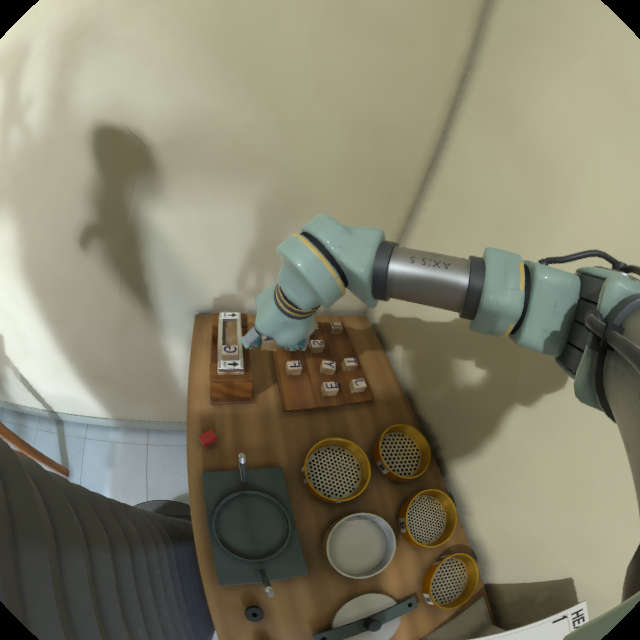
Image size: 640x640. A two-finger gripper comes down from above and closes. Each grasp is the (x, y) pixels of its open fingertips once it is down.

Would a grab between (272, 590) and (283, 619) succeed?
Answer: No

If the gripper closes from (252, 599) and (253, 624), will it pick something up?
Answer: Yes

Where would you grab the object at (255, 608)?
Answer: [[237, 611], [270, 612]]

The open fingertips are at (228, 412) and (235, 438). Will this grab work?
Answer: No

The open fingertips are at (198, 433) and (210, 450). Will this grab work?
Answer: Yes

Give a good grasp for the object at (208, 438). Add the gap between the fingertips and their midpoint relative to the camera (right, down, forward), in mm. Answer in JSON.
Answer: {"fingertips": [[203, 429], [214, 448]], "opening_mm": 42, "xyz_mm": [-203, 217, 402]}

